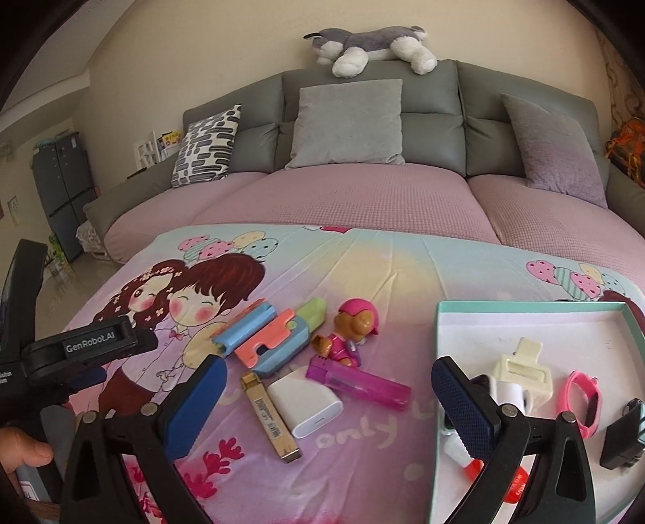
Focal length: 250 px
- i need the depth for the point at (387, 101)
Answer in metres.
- ~0.676 m
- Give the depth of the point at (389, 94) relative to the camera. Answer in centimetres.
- ~67.5 cm
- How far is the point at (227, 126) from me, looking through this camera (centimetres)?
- ~89.0 cm
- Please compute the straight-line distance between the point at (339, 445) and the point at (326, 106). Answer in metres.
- ~0.940 m
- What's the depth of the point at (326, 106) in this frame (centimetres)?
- ~71.8 cm
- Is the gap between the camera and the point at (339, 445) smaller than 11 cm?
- no
